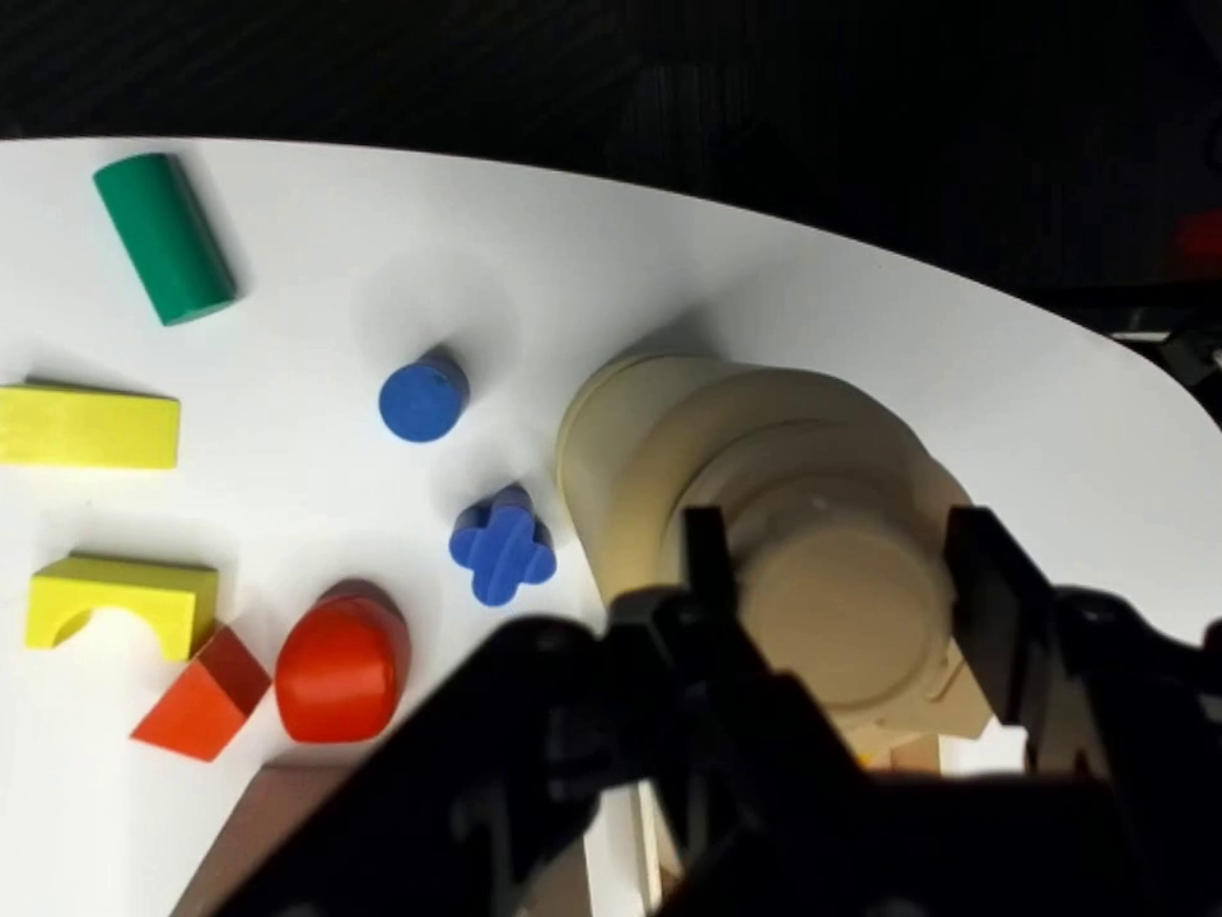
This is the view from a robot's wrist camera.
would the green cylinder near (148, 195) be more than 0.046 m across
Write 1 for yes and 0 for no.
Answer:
0
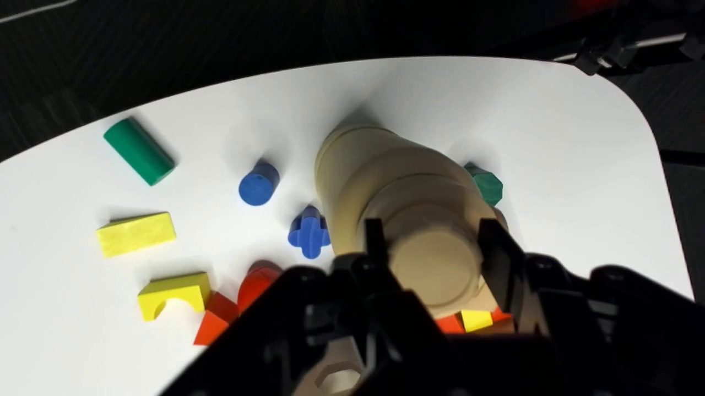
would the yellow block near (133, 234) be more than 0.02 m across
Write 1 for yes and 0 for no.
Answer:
1
